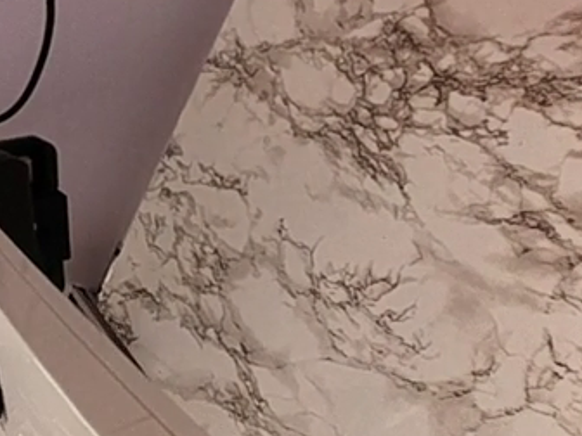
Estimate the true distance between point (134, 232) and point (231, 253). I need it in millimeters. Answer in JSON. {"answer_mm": 197}
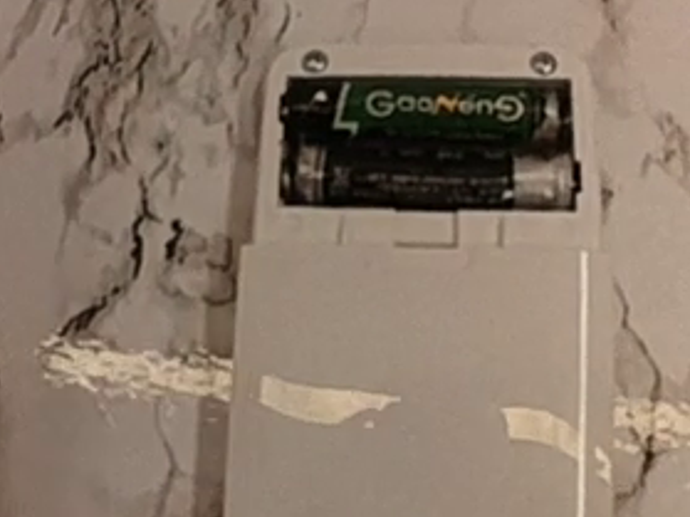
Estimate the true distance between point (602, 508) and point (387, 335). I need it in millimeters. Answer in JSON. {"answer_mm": 39}
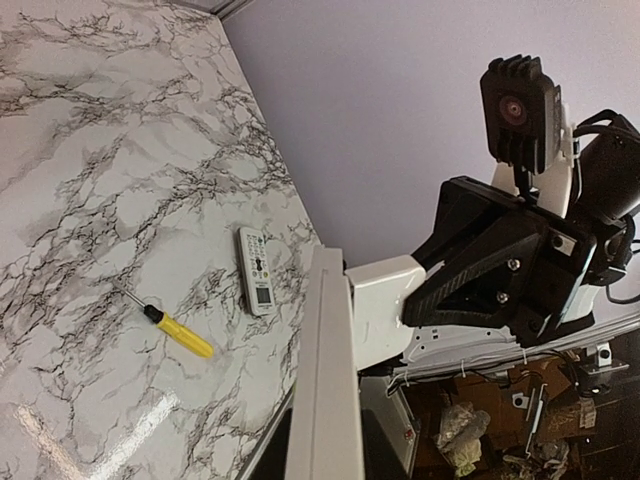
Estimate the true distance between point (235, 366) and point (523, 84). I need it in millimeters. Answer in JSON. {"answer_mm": 428}
